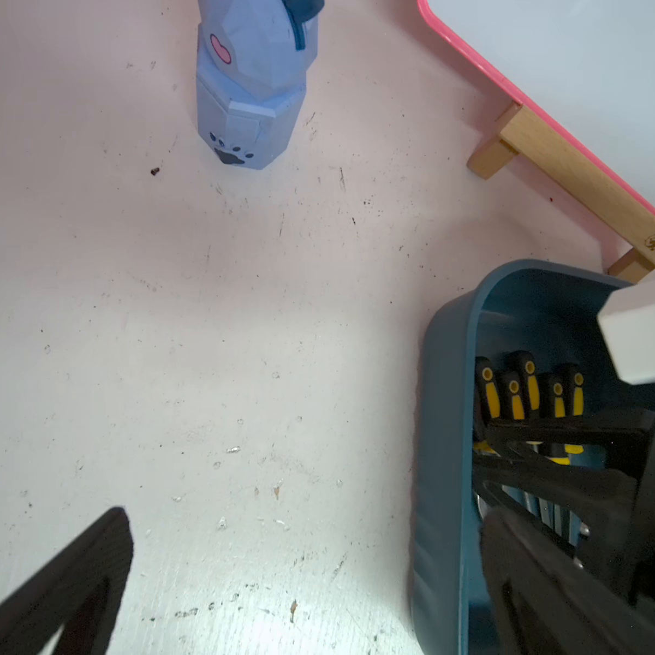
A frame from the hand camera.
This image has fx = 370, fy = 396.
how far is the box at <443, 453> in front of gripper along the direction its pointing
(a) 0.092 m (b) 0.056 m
(a)
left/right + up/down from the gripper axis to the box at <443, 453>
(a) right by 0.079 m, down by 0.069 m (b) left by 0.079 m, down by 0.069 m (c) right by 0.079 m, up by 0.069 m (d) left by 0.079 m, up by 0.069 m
(a)
